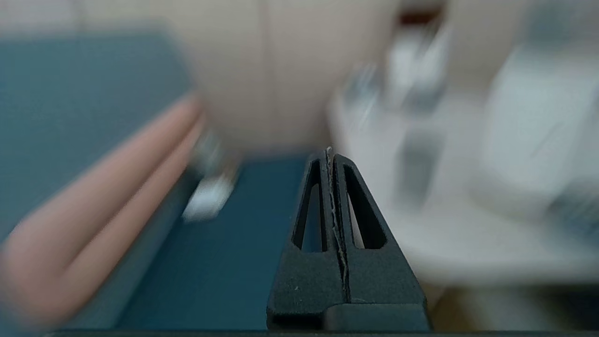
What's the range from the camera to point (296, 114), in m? 1.574 m
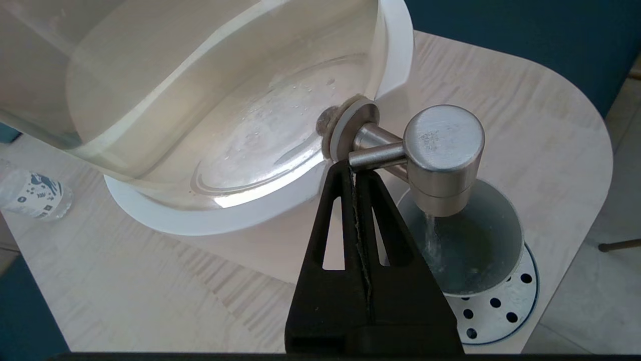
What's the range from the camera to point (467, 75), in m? 0.449 m
